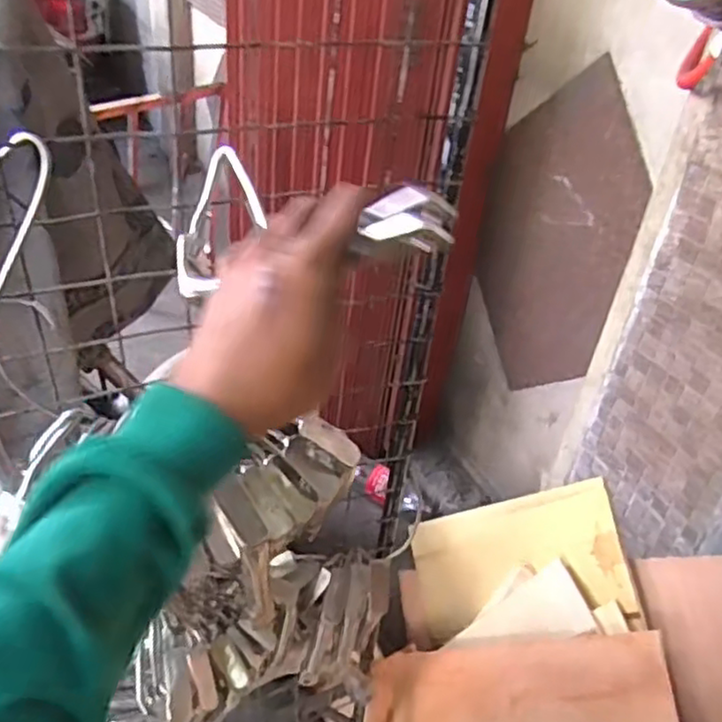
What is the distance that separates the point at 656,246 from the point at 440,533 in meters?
0.757

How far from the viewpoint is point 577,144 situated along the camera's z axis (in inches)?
58.87

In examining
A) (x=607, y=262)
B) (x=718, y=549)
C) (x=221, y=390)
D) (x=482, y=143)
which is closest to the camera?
(x=221, y=390)

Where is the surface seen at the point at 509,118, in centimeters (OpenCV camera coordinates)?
(36.1, -59.2, 165.0)

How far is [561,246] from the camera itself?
1.616 m

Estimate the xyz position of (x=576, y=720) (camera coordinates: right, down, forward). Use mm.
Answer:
(343, 572, 1078)

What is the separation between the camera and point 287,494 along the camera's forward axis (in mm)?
538

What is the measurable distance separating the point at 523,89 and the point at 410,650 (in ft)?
4.213

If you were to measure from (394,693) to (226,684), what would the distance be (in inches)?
30.53

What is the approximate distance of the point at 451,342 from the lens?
6.457ft

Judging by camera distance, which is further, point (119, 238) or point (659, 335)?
point (659, 335)

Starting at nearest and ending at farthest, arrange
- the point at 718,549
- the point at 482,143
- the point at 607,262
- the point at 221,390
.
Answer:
the point at 221,390 < the point at 718,549 < the point at 607,262 < the point at 482,143

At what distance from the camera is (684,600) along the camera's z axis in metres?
1.099

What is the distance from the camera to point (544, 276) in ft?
5.517

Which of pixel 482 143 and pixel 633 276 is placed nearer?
pixel 633 276

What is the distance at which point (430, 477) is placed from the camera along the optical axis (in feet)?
6.849

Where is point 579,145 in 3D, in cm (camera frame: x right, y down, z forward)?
(48.0, -47.4, 149.2)

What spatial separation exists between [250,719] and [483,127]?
53.96 inches

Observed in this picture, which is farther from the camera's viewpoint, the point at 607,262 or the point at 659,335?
the point at 607,262

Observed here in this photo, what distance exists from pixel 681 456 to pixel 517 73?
947 mm

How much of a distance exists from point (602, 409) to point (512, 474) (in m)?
0.583

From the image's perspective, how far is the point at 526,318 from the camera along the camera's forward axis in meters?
1.760

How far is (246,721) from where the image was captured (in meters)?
1.038
